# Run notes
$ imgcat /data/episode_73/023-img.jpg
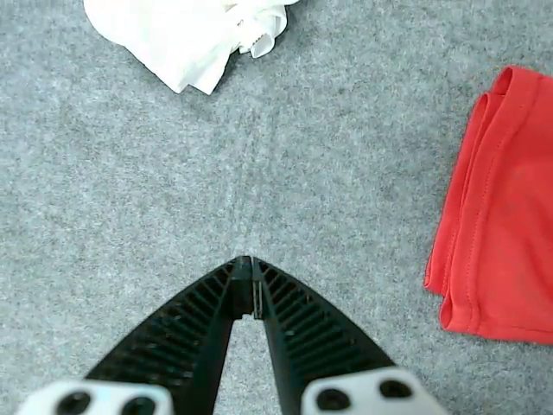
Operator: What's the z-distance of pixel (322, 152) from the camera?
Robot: 0.247 m
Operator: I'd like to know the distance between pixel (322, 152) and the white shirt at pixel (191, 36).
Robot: 0.104 m
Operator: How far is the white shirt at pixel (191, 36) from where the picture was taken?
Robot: 0.229 m
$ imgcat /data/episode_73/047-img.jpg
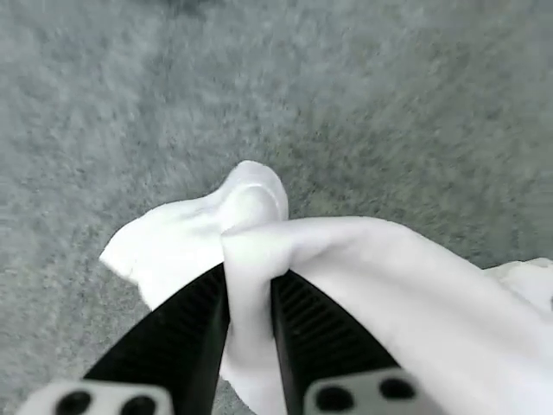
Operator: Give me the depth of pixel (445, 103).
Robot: 0.231 m
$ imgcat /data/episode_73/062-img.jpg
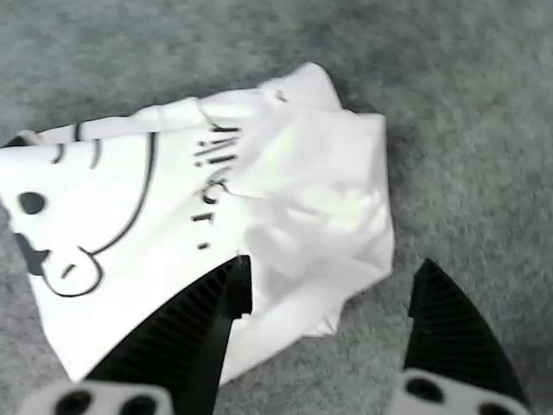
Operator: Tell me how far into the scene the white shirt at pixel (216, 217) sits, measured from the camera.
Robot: 0.193 m
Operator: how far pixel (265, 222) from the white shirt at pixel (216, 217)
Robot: 0.024 m
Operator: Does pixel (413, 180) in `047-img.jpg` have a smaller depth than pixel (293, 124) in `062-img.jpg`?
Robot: no
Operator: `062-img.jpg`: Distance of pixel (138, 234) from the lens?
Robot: 0.195 m
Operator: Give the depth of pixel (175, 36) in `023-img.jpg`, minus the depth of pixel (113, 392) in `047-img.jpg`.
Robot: 0.155 m
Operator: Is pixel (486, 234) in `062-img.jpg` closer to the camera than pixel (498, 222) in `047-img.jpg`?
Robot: yes
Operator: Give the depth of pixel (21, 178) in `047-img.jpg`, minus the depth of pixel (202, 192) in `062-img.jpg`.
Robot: 0.033 m
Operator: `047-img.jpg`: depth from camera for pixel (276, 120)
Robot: 0.226 m
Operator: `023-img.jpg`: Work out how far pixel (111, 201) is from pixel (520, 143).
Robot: 0.250 m
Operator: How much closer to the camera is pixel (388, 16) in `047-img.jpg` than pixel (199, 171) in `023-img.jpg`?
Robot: 0.035 m
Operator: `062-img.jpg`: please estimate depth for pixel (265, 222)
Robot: 0.191 m
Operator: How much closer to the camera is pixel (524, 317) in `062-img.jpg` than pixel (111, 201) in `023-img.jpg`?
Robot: 0.046 m
